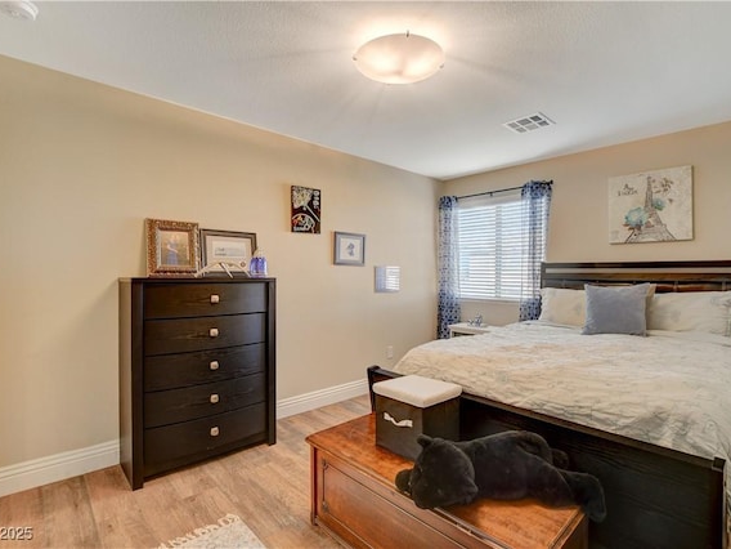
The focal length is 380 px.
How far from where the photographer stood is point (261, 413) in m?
2.78

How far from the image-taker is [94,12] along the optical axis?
1791 millimetres

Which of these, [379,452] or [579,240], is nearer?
[379,452]

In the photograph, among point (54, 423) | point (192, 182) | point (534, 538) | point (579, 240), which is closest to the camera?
point (534, 538)

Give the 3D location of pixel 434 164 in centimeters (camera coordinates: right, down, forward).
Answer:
(75, -120, 416)

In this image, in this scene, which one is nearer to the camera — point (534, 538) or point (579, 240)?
point (534, 538)

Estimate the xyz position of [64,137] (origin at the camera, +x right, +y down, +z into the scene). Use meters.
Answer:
(-1.82, -0.83, 2.36)

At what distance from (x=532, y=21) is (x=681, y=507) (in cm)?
208

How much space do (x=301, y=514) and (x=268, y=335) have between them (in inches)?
47.7

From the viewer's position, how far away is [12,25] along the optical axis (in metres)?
1.90

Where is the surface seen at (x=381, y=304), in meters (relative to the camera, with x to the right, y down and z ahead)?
(0.18, 0.33, 4.21)

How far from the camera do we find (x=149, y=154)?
2.67 m

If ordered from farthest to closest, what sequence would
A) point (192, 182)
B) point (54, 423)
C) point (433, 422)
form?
1. point (192, 182)
2. point (54, 423)
3. point (433, 422)

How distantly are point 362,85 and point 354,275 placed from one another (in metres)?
1.93

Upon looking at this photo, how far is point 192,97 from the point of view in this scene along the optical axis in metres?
2.64

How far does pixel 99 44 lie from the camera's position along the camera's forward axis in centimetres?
204

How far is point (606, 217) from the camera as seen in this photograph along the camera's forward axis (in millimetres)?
3556

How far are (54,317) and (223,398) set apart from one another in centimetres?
111

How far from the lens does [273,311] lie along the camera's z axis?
2839mm

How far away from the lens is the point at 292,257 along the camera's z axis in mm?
3430

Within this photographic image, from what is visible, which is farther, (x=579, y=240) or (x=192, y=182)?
(x=579, y=240)

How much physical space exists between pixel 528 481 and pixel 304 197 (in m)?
2.79

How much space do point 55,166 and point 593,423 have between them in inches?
125
